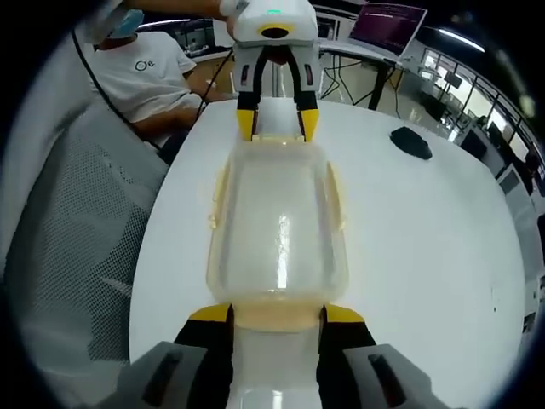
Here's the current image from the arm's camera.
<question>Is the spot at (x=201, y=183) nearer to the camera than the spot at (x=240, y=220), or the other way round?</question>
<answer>the spot at (x=240, y=220)</answer>
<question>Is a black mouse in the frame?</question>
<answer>yes</answer>
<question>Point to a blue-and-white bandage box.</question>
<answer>can't see any blue-and-white bandage box</answer>
